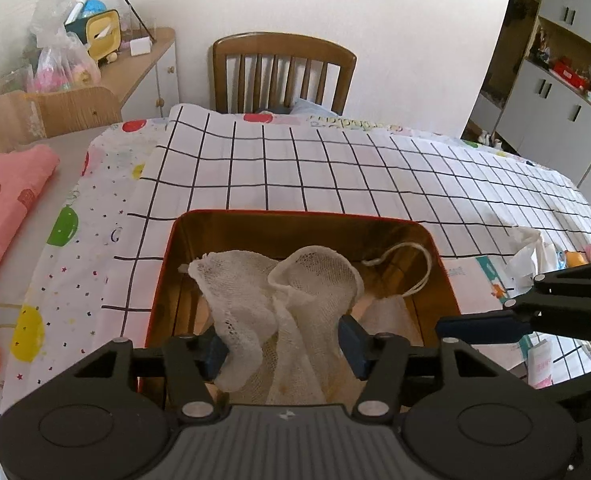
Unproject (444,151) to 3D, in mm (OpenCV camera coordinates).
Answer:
(244, -146, 432)

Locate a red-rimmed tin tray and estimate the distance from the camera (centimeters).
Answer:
[297, 215], 20.3 centimeters

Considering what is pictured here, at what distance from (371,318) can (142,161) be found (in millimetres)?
307

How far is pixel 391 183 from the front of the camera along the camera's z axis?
346 mm

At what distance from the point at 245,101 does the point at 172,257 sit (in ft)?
3.13

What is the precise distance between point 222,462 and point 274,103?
1063 mm

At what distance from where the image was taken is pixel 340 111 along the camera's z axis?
92.5cm

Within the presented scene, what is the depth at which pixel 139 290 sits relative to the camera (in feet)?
0.69

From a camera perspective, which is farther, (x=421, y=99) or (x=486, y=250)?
(x=421, y=99)

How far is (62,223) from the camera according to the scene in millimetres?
244

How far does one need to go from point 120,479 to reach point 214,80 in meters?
1.05

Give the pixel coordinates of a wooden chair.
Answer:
(282,45)

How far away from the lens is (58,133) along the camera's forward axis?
0.36 m

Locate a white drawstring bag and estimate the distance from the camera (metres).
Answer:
[389,315], 0.195 metres

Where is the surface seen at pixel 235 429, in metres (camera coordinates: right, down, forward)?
(-0.012, 0.038, 0.050)

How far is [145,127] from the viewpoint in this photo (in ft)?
1.23

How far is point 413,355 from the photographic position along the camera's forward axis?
0.283ft

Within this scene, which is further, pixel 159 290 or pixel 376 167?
pixel 376 167

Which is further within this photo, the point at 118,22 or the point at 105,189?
the point at 118,22

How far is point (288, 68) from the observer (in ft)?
2.93

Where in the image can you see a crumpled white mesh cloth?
(273, 287)
